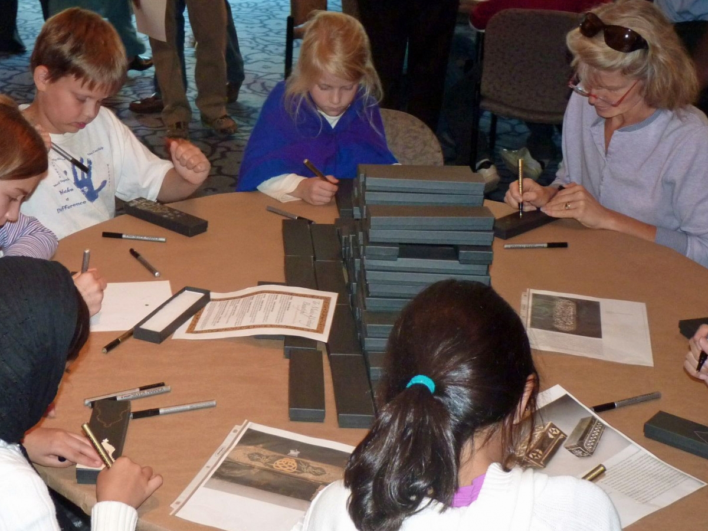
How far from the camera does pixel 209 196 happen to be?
2.12 meters

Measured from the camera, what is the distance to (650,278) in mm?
1862

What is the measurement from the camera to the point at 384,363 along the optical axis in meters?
1.03

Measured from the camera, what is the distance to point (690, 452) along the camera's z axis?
1.32 metres

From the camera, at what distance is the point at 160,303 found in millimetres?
1633

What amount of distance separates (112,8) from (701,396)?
4689 millimetres

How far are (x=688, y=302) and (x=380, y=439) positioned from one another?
3.75ft

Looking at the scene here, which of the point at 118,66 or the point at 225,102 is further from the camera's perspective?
the point at 225,102

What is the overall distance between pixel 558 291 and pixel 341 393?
0.66 meters

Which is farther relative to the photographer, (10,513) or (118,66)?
(118,66)

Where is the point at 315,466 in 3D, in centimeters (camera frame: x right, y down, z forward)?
(-6, 32, 122)

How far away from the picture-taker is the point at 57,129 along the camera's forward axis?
214cm

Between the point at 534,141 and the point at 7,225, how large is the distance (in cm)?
311

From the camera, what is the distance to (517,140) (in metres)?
4.67

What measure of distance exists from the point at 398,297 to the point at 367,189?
222mm

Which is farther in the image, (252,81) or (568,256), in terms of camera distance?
(252,81)

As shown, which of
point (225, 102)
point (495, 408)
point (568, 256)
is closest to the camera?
point (495, 408)

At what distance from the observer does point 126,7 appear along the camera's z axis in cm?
516

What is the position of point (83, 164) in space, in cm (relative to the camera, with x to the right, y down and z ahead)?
(-76, -28, 216)

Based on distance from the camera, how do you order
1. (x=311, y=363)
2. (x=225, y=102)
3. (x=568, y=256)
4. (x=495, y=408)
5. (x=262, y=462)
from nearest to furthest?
(x=495, y=408) < (x=262, y=462) < (x=311, y=363) < (x=568, y=256) < (x=225, y=102)

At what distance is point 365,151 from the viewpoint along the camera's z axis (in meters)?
2.45

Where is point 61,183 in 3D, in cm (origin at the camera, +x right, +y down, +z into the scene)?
(-81, -23, 213)

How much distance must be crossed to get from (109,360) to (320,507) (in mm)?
625
